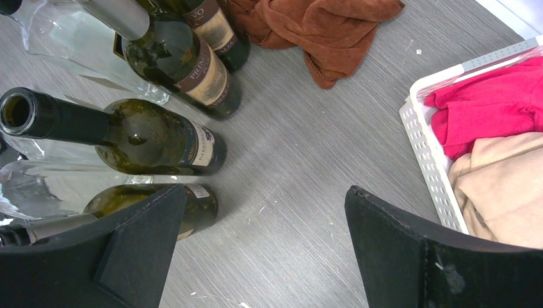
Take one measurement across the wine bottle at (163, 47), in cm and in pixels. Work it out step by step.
Real size ~ 6.7 cm
Edges: (139, 74), (186, 24)
Size in pixels = sqrt((186 - 139)**2 + (74 - 24)**2) = 69 px
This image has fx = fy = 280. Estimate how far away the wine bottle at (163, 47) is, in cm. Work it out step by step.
Depth = focal length * real size / size in pixels = 280 * 6.7 / 69 = 27.2 cm
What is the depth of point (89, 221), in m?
0.213
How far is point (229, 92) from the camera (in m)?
0.382
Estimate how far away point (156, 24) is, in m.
0.236
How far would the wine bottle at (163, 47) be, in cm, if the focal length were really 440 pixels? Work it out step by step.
Depth = focal length * real size / size in pixels = 440 * 6.7 / 69 = 42.7 cm
